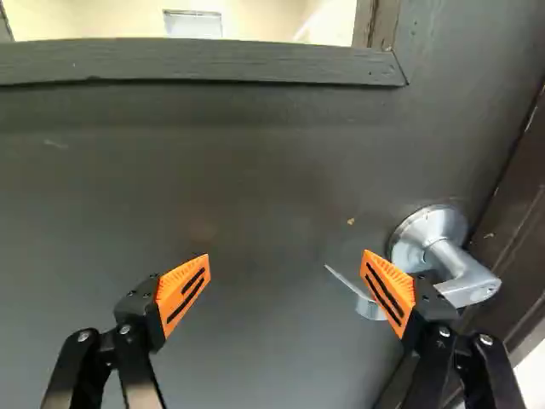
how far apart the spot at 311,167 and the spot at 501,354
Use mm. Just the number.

148

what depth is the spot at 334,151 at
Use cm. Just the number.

16

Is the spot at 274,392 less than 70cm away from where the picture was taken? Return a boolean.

true

